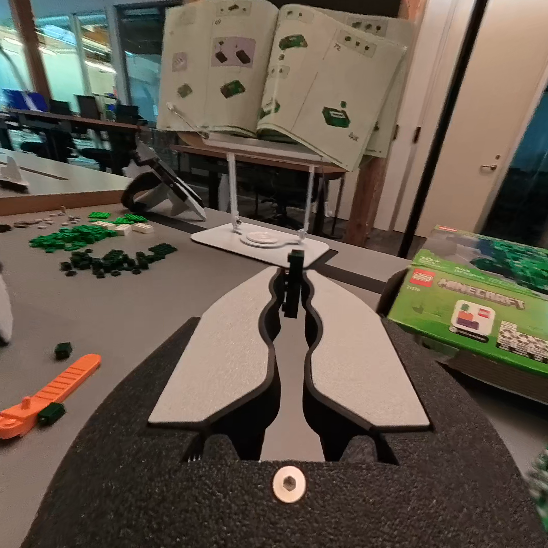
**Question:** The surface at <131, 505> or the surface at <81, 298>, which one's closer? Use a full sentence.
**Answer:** Looking at the surface at <81, 298> and the surface at <131, 505>, what sits nearer the lens is the surface at <131, 505>.

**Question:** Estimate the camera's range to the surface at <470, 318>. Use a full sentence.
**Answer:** The scene depth at the surface at <470, 318> is 22.5 cm.

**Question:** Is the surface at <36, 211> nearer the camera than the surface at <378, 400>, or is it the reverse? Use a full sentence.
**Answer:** Of the surface at <36, 211> and the surface at <378, 400>, nearest the camera position is the surface at <378, 400>.

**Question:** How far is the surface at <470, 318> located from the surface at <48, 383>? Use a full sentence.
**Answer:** The surface at <470, 318> and the surface at <48, 383> sit about 32.6 cm from each other.

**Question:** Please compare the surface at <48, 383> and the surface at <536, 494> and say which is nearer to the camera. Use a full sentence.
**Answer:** Measured from the camera, the closer of the surface at <48, 383> and the surface at <536, 494> is the surface at <536, 494>.

